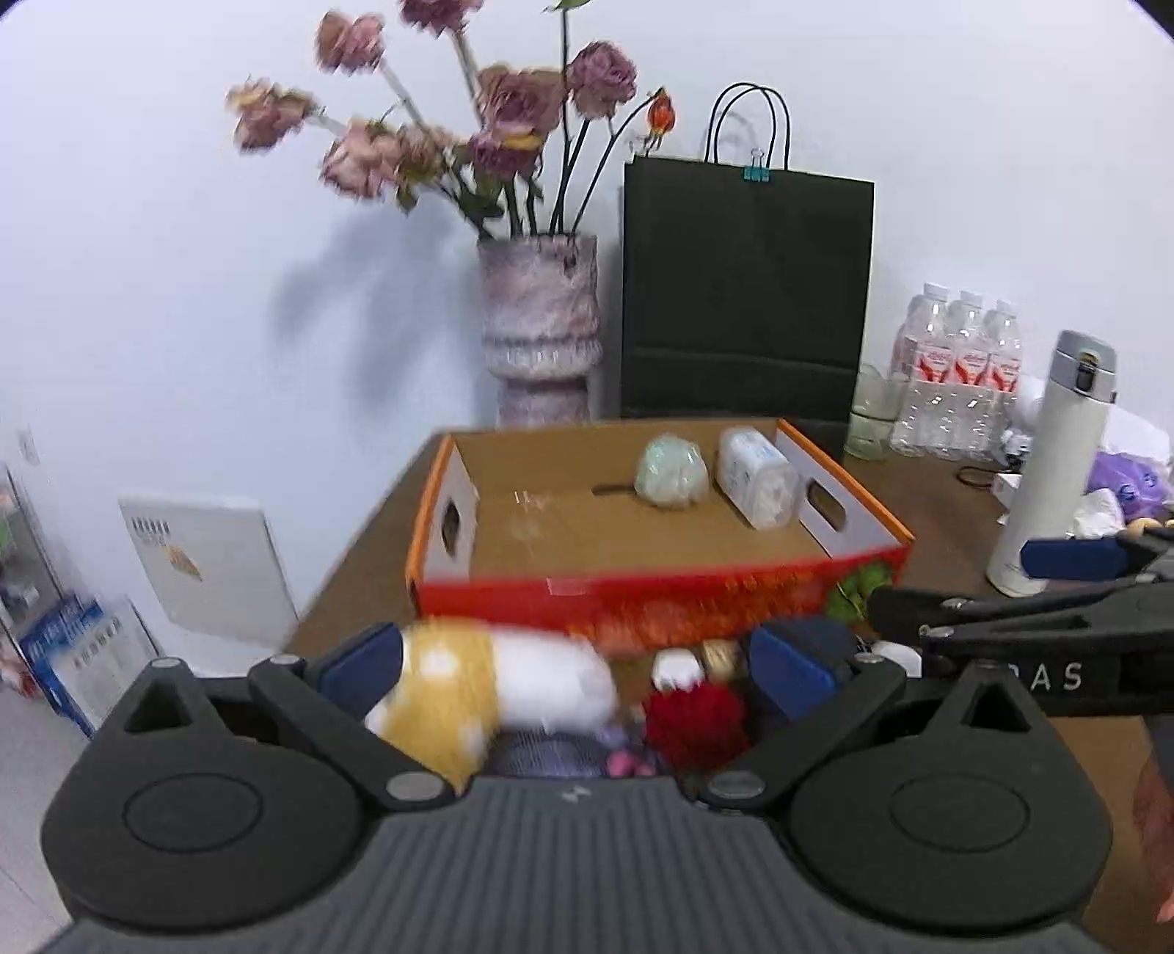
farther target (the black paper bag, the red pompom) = black paper bag
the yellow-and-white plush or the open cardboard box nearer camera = yellow-and-white plush
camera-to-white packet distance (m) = 0.440
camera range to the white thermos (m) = 0.305
